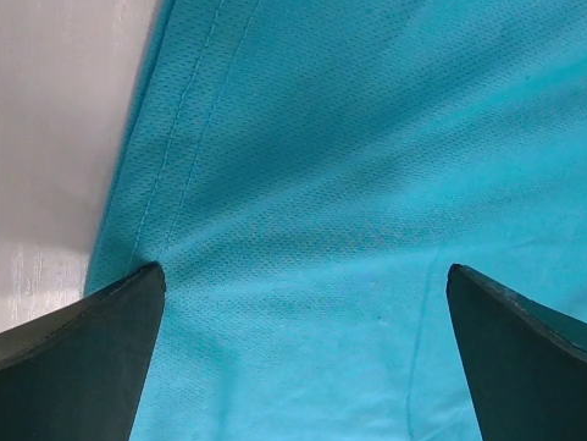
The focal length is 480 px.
The teal cloth at x=404, y=139: how much farther than point x=134, y=149?
approximately 2.2 cm
How far away from the viewer does point x=215, y=167 sit?
approximately 13.4 cm
Say the depth of point x=385, y=204.
approximately 16.4 cm
